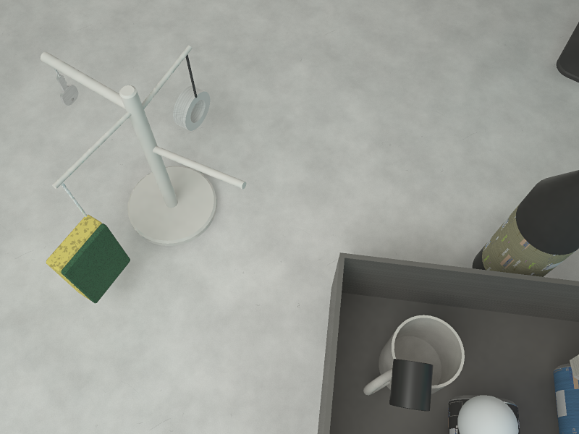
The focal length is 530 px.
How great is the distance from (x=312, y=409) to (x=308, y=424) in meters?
0.018

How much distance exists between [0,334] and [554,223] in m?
0.659

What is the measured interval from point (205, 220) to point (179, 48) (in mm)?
340

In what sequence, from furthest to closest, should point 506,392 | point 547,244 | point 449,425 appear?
1. point 506,392
2. point 449,425
3. point 547,244

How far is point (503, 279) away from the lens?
0.585 metres

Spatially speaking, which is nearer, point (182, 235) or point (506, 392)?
point (506, 392)

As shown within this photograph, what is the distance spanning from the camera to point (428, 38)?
0.902 metres

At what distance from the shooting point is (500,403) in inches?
20.33

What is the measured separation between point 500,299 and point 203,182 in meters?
0.422

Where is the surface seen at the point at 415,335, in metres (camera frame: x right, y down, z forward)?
(0.157, 0.149, 0.658)

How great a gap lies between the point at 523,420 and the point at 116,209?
0.593 metres

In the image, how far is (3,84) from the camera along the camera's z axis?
847 mm

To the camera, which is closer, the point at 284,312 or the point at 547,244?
the point at 547,244

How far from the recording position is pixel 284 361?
0.653 meters

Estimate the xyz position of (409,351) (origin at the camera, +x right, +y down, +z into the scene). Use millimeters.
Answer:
(149, 167, 653)

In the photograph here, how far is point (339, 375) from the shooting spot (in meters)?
0.643

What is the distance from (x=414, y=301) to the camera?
2.247 ft

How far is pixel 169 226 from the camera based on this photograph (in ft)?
2.363

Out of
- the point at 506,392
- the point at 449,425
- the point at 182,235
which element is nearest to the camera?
the point at 449,425

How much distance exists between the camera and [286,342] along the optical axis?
0.664 metres

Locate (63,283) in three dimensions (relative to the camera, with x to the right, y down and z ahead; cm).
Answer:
(-29.9, 8.9, 69.6)

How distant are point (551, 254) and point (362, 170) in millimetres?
300
